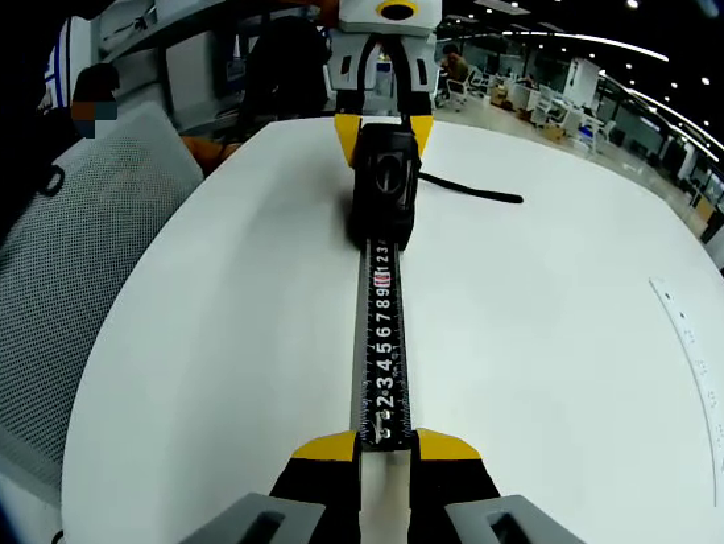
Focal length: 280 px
**Question:** Depth of the point at x=467, y=337 from the viewer, in cm?
**Answer:** 16.6

**Question:** Depth of the point at x=247, y=299 from the viewer, in cm?
**Answer:** 18.9

**Question:** Depth of the point at x=364, y=62 from the viewer, in cm?
**Answer:** 18.4

**Question:** Depth of the point at x=288, y=283 from the viewer, in cm?
**Answer:** 19.9

**Question:** Depth of the point at x=427, y=135 from the viewer, in cm?
**Answer:** 21.7

